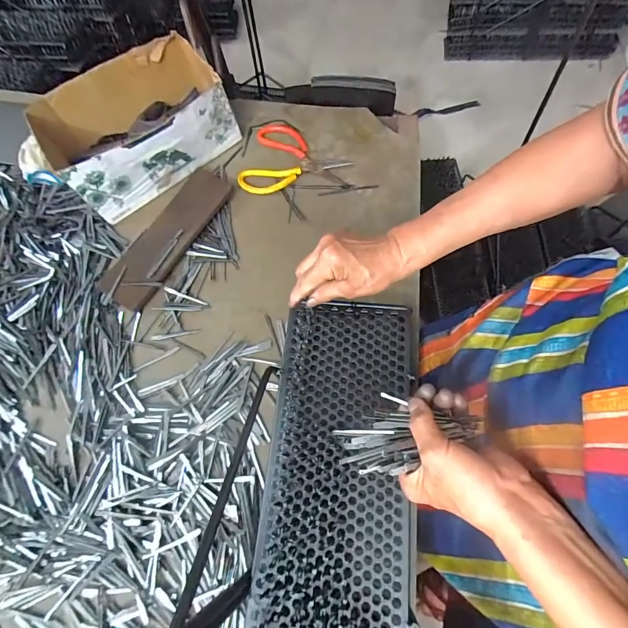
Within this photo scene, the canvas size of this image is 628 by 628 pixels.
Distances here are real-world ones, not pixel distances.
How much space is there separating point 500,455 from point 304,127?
1.970ft

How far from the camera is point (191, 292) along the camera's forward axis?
550 millimetres

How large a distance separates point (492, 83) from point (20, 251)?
1.578 meters

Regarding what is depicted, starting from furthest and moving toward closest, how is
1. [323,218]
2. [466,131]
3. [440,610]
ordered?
[466,131]
[440,610]
[323,218]

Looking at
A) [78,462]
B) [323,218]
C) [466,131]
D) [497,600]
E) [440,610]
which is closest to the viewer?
[497,600]

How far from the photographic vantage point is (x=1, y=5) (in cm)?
100.4

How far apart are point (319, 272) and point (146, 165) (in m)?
0.393

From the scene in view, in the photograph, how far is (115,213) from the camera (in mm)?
613

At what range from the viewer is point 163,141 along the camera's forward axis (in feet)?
1.841

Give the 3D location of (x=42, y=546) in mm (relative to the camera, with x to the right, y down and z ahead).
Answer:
(-309, 265, 417)

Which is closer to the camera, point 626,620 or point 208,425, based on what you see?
point 626,620

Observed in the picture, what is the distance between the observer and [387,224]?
1.831 ft

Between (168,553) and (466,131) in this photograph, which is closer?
(168,553)

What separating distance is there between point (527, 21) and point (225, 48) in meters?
1.387

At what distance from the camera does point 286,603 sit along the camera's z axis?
1.075 feet

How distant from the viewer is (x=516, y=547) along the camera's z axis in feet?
0.814

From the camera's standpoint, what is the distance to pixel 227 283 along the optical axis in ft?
1.815

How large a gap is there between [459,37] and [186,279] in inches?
57.25

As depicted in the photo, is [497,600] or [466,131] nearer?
[497,600]

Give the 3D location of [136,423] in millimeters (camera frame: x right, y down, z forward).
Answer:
(-226, 139, 466)

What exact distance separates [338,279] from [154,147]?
15.50 inches

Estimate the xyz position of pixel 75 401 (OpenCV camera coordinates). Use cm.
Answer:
(-31.8, 11.7, 48.9)

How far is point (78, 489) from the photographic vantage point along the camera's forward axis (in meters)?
0.442
